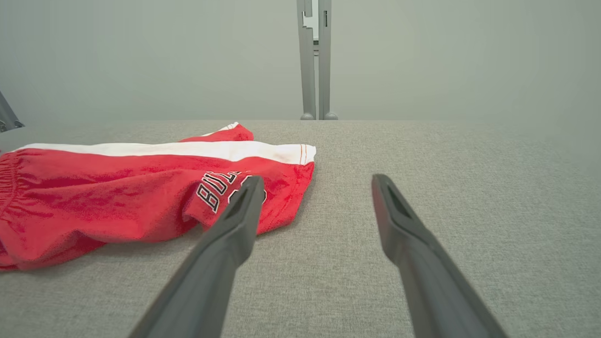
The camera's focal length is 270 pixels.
**At what distance from the camera does point [214, 47] appear (inches)? Just the number.**
28.1

**From the camera's viewpoint, is point [271, 139] closer in than point [271, 252]?**
no

**How far are point [125, 39] and point [555, 101] from each other (inches)? Just the number.**
46.8

**Is point [555, 101] located more distant from the camera compared to point [518, 193]?**
yes

**Find the distance between point [125, 39] and the camera. [inches] Just the number.**
28.3

**i need the depth for point [362, 27]
[inches] Just the number.**
25.8

